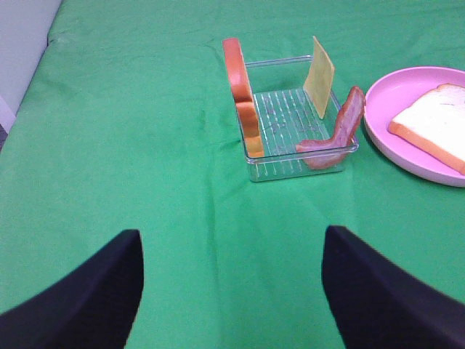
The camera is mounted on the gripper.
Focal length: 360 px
Ignoring left-right and up-down, how far ahead of the fingers along the tool axis is the bread slice seen at (431,123)? Round it.
About 13 inches
Is the bread slice seen at (431,123) rightward of where the gripper currently is?
Yes
In 3D, how far are the fingertips from the green cloth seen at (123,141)? Round it.
About 16 inches
